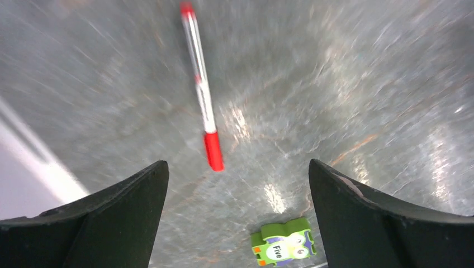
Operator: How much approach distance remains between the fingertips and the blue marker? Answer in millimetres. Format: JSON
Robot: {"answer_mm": null}
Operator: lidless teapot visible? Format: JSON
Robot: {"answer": false}
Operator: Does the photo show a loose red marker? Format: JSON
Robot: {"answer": true}
